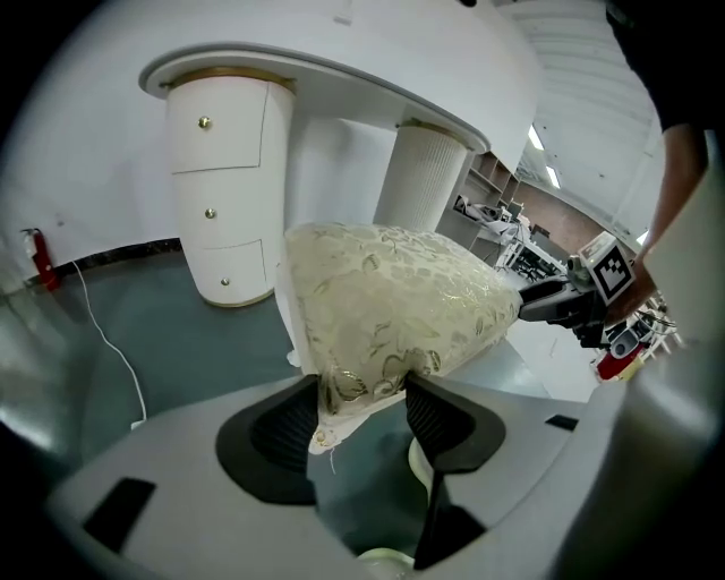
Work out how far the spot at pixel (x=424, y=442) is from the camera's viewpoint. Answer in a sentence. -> The scene depth at the spot at pixel (x=424, y=442) is 0.079 m.
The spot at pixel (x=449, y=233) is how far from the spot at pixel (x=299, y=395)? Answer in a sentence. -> The vector from the spot at pixel (x=299, y=395) to the spot at pixel (x=449, y=233) has a length of 1.324 m.
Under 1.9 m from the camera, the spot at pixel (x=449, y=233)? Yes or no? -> Yes
